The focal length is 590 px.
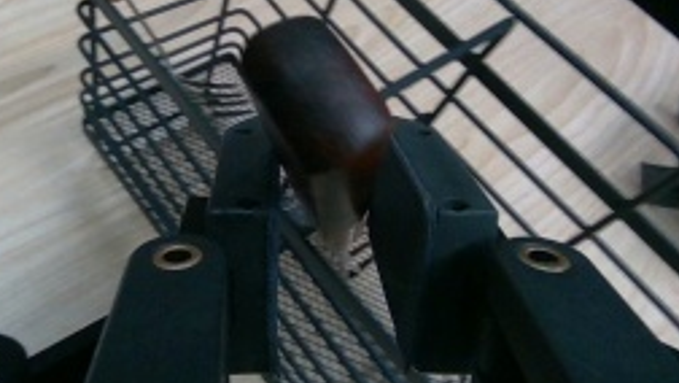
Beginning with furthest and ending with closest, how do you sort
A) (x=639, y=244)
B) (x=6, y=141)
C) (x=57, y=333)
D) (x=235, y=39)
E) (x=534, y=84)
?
(x=534, y=84) → (x=639, y=244) → (x=235, y=39) → (x=6, y=141) → (x=57, y=333)

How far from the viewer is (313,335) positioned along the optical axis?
0.254 metres

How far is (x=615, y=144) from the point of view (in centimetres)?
37.5

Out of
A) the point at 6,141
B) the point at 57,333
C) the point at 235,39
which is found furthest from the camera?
the point at 235,39

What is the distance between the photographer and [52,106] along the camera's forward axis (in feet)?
0.860

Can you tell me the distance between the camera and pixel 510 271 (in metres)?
0.073

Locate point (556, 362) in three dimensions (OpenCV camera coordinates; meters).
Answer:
(0.021, 0.016, 0.060)

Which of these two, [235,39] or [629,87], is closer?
[235,39]

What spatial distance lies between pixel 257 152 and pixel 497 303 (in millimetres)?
42

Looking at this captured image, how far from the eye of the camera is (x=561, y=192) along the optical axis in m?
0.342

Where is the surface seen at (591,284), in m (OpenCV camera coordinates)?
(0.029, 0.011, 0.072)

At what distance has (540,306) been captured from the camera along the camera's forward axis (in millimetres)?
67

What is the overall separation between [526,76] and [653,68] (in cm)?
11.1

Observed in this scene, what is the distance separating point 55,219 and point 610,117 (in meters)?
0.331

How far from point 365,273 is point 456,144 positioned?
101 mm

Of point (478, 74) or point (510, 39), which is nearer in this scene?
point (478, 74)

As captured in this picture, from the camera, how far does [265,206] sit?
0.255 feet

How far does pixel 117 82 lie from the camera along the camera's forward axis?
27.9 centimetres

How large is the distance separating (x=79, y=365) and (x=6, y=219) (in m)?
0.199

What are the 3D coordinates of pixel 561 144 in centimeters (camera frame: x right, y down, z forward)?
(6.1, -1.4, 17.1)

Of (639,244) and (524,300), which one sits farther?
(639,244)

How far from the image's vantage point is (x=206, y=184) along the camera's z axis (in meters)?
0.267

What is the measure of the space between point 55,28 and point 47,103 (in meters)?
0.048
